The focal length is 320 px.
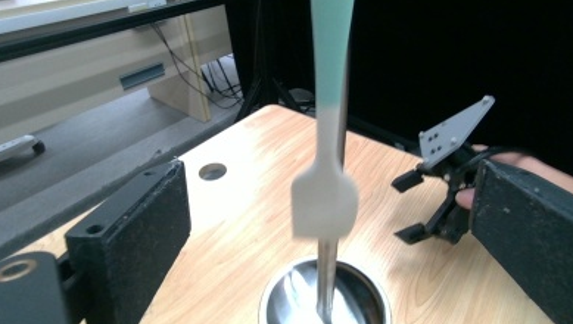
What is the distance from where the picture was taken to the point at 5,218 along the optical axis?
1313 millimetres

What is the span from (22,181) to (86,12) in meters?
0.86

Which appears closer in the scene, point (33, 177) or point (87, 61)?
point (87, 61)

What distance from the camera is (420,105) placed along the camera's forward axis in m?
1.28

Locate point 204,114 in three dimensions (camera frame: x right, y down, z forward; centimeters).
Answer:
(-46.6, -27.2, 181.9)

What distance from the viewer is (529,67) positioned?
97.0 centimetres

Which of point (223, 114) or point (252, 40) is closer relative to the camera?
point (252, 40)

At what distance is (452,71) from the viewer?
1.13 metres

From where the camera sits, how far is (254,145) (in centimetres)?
62.8

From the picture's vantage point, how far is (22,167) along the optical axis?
5.195ft

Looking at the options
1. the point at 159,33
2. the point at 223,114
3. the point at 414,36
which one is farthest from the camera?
the point at 223,114

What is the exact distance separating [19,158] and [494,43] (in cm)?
215.3

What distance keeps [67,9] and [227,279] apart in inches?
47.60

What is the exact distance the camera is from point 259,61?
147.7cm

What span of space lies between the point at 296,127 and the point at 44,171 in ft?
4.83

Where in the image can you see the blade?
(324, 201)

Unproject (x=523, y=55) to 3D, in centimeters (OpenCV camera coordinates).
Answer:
(74.2, -33.4, 96.6)

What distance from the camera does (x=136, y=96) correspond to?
212.6 cm
